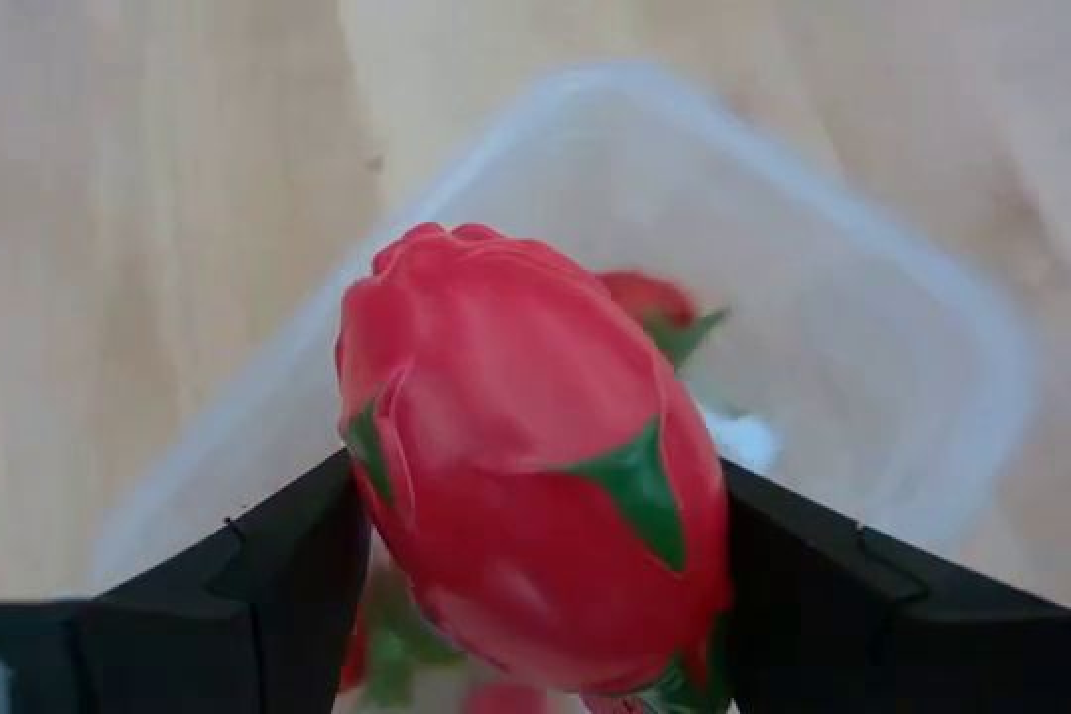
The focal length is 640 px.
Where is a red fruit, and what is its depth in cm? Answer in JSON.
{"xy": [538, 473], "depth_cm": 7.3}
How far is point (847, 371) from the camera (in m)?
0.178
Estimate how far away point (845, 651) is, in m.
0.062
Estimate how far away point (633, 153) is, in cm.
20.2
